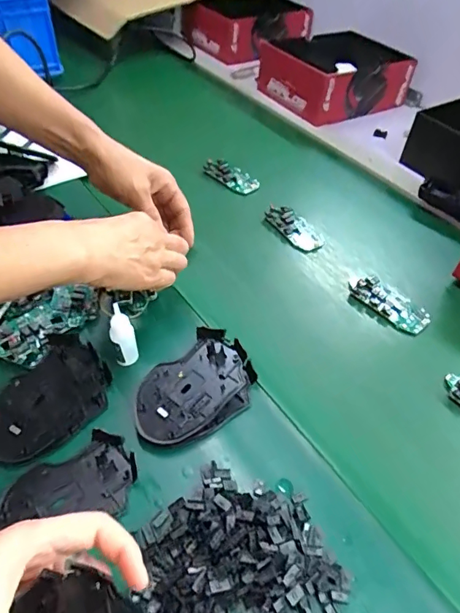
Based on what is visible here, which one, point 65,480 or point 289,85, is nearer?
point 65,480

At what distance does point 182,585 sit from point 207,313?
29.6 centimetres

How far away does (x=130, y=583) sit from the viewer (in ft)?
0.833

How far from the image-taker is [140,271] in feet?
1.368

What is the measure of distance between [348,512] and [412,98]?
35.48 inches

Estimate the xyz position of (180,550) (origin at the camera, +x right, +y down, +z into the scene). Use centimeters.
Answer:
(-3.6, 17.9, 33.3)

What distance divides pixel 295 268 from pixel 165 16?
0.785 meters

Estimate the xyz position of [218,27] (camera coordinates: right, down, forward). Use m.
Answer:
(-0.030, -0.699, 1.136)

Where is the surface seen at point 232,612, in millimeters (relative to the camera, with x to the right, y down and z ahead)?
(1, 208, 308)

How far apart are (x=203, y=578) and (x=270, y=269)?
0.362 meters

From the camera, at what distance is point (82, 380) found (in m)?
0.410

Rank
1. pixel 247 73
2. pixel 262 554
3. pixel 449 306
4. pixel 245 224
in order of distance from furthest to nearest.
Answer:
pixel 247 73 → pixel 245 224 → pixel 449 306 → pixel 262 554

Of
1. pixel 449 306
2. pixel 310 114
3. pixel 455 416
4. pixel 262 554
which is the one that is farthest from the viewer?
pixel 310 114

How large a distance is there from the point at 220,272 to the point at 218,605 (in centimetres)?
36.7

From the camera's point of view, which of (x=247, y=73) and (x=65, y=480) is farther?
(x=247, y=73)

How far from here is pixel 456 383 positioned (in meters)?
0.451

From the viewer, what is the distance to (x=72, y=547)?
0.255m

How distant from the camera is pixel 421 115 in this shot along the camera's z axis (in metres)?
0.696

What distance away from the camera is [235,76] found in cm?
98.0

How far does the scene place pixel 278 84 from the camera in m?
0.879

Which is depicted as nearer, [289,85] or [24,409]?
[24,409]

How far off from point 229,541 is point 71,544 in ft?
0.392

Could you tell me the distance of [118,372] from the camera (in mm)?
435
